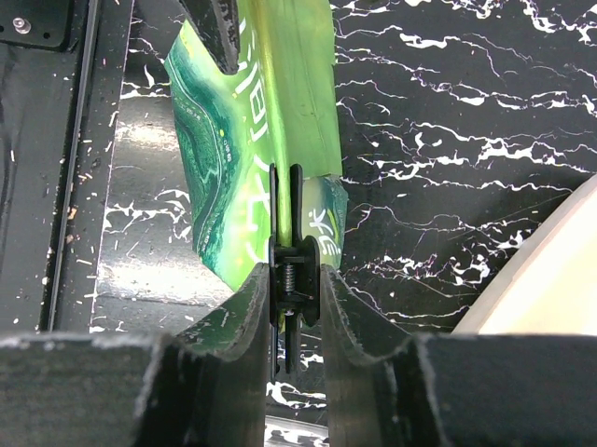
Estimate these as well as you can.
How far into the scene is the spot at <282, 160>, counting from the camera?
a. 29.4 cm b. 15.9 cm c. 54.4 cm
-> b.
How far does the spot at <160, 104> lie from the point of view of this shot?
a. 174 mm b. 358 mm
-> b.
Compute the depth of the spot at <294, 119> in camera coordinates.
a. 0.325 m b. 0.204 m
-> b.
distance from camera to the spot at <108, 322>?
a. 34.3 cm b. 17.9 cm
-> a.
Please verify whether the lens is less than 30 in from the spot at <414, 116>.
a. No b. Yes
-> b.
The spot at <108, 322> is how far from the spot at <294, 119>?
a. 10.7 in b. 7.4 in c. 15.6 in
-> a.
